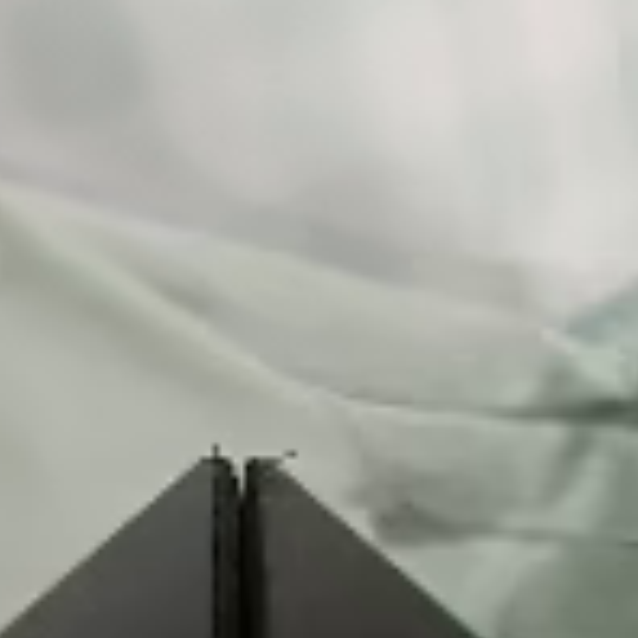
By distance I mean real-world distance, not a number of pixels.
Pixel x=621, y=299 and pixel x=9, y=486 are 253 millimeters apart.
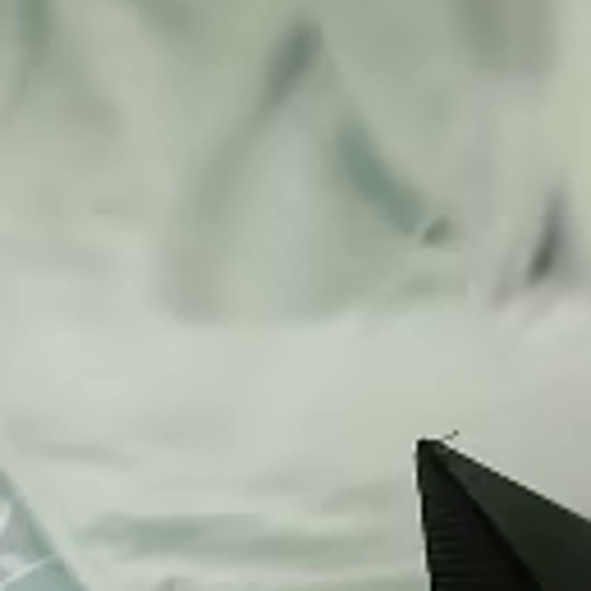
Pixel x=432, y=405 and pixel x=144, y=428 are 78 millimeters apart.
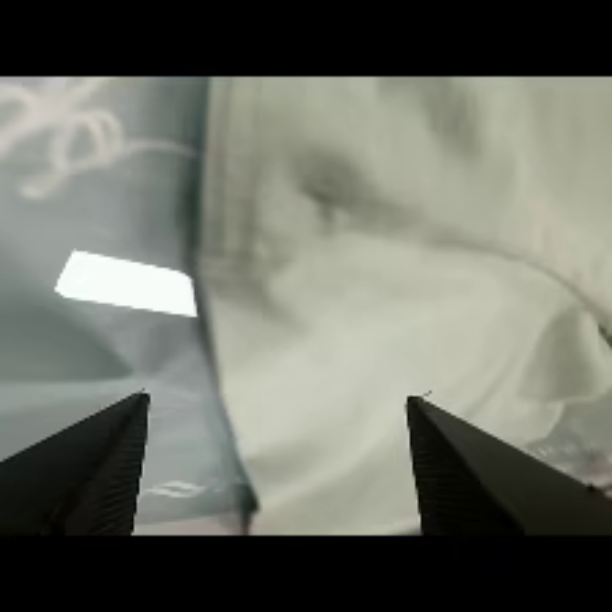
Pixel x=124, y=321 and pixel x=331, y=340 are 75 millimeters apart.
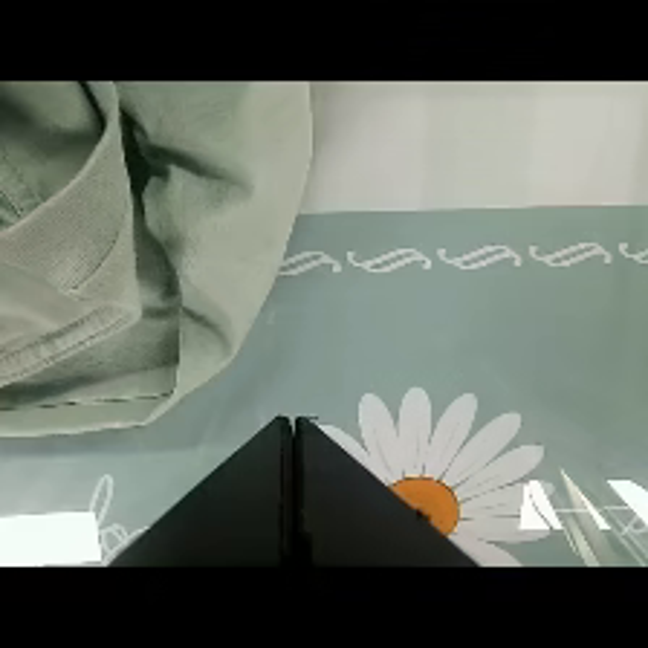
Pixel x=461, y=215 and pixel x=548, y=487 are 126 millimeters apart.
